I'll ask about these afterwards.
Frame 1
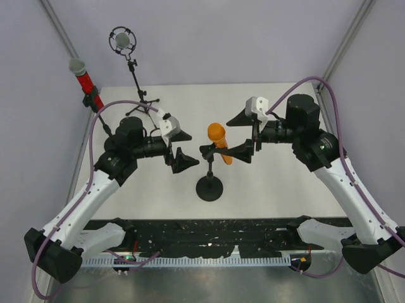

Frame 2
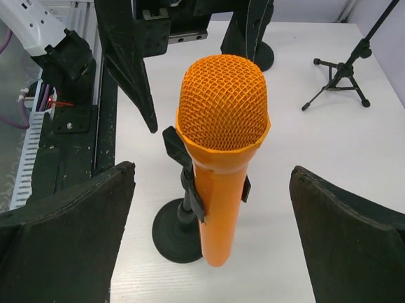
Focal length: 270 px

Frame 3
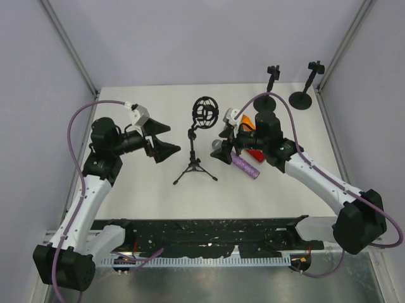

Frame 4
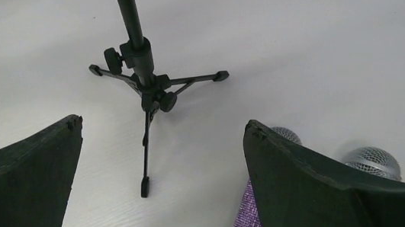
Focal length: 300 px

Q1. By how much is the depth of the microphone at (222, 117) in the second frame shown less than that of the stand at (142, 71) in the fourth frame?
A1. 0.130 m

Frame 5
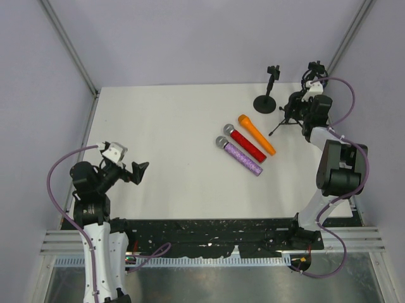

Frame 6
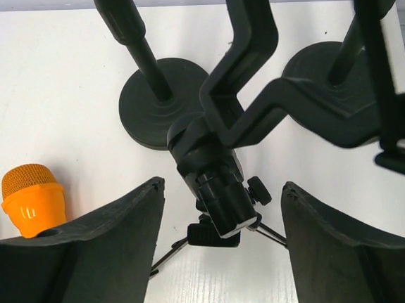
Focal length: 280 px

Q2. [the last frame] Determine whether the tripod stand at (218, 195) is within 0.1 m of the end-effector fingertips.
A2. yes

